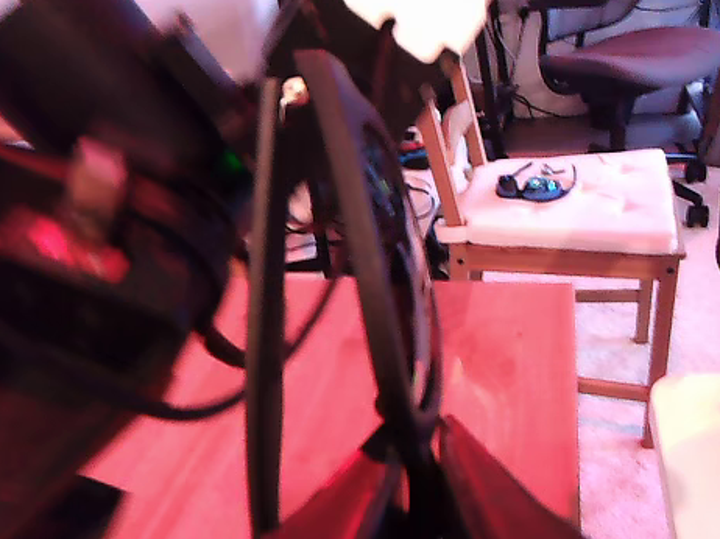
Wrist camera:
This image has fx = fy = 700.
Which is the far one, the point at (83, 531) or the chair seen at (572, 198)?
The chair seen at (572, 198).
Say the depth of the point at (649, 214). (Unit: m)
1.26 m.
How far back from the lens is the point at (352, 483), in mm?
102 mm.
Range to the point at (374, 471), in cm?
11 cm.
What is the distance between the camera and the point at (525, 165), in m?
1.51 m.
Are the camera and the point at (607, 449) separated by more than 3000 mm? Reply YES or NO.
NO.
